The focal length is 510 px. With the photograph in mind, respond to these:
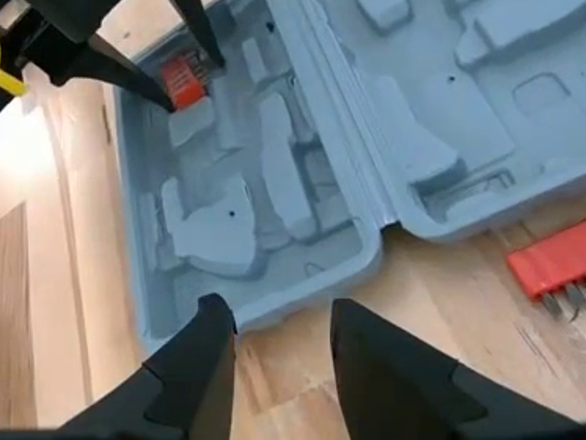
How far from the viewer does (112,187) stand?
32.4cm

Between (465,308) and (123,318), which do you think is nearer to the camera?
(465,308)

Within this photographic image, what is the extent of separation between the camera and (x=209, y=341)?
0.08m

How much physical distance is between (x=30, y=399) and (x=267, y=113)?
0.21 metres

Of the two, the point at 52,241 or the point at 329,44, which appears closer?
the point at 329,44

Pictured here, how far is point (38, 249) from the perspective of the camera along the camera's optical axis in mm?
334

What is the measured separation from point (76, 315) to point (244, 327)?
13.4 centimetres

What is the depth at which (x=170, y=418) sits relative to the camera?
2.29 inches

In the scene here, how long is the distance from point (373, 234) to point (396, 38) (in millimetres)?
110

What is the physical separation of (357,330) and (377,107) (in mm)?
165

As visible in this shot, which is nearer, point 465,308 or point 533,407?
point 533,407

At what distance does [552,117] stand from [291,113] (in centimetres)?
11.5

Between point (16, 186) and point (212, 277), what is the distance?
227 millimetres

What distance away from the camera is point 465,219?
0.19 metres

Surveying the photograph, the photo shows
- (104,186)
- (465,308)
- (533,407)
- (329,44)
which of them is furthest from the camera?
(104,186)

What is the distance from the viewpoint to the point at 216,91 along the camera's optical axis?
294 millimetres

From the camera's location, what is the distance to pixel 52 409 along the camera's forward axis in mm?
271

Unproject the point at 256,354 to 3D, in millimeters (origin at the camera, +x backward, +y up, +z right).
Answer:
(-231, -61, -17)

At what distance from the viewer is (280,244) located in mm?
235

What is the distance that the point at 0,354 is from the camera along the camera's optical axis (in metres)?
0.31

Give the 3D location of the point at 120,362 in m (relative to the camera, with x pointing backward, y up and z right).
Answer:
(-0.263, -0.076, -0.093)

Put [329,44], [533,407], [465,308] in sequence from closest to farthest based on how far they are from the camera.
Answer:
[533,407] → [465,308] → [329,44]

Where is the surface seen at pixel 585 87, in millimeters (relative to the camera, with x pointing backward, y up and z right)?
(-209, 51, 111)
